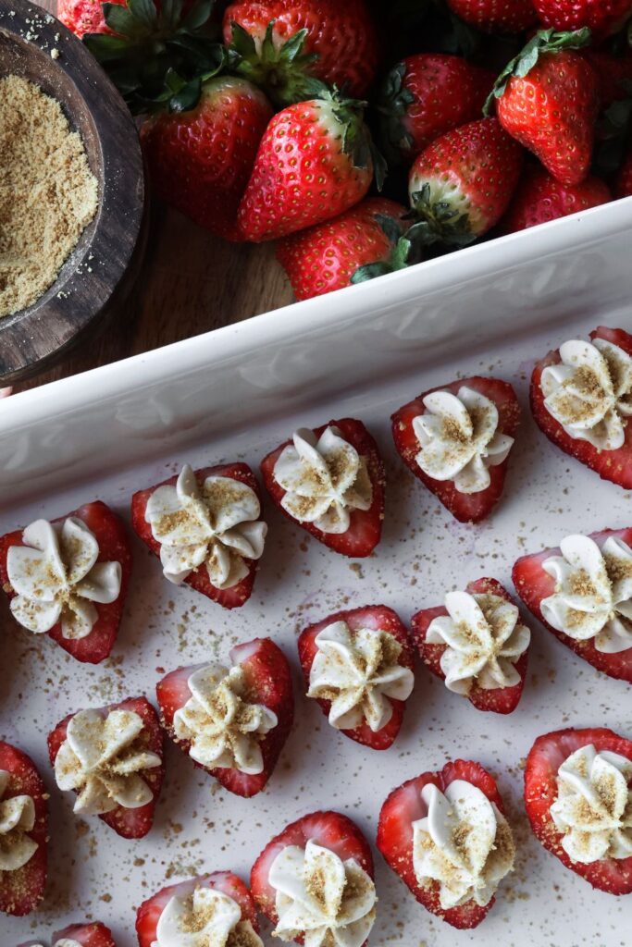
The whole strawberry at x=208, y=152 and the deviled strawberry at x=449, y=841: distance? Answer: Approximately 7.6 in.
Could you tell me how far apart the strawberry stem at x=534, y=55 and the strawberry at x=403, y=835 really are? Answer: Approximately 8.1 in.
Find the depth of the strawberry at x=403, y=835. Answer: Approximately 19.2 in.
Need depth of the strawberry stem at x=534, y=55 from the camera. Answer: Approximately 17.6 in.
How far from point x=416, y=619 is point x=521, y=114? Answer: Approximately 5.4 in.
